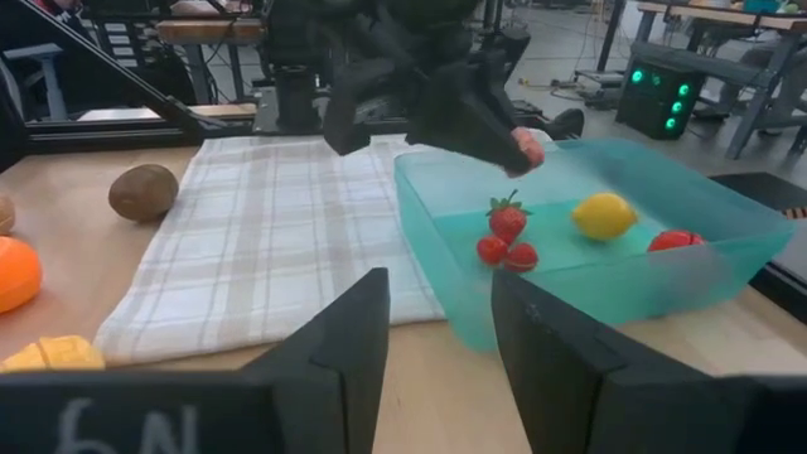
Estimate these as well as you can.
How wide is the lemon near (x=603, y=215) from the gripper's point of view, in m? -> 0.046 m.
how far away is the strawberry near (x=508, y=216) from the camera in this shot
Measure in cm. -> 36.6 cm.
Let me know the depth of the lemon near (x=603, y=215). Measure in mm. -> 363 mm.
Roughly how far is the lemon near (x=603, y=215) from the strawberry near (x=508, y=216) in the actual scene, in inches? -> 3.3 in.
